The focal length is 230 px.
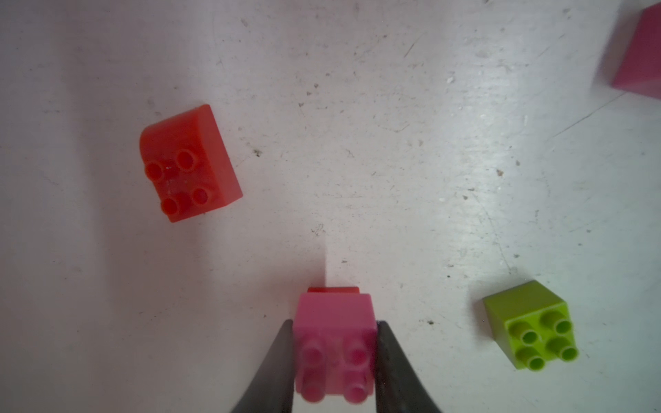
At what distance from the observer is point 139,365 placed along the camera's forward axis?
0.160 metres

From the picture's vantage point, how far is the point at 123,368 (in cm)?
16.2

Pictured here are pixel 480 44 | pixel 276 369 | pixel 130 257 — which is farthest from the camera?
pixel 130 257

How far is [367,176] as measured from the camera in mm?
123

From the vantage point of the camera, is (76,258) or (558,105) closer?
(558,105)

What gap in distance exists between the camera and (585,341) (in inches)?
5.57

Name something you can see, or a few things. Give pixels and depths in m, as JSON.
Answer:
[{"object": "pink brick", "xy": [334, 343], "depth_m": 0.084}]

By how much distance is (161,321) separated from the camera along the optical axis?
0.496ft

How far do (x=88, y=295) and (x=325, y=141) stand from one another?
0.178 meters

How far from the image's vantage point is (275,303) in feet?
0.473

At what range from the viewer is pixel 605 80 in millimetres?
108

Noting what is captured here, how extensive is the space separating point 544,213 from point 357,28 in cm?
13.2

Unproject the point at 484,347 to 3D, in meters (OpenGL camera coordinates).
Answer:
(0.097, -0.085, -0.145)

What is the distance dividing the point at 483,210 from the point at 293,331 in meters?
0.112

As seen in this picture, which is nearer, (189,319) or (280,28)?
(280,28)

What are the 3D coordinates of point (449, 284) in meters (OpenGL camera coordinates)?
(0.070, -0.045, -0.136)

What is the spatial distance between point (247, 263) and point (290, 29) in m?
0.119

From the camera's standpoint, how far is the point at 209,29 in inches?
4.35
